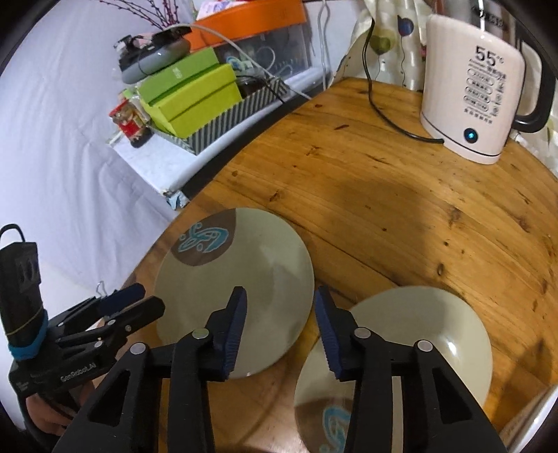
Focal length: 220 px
Straight-line distance, the point at 201,136 to the point at 215,156 in m? Round it. Number only. -> 0.05
does the point at 218,159 sit closer to the lens than the point at 242,406 does -> no
So how far is the point at 242,406 from the point at 413,316 in m? Round it. Number only. -> 0.14
Determine whether the point at 201,136 or the point at 197,294 is closer to the camera. -> point at 197,294
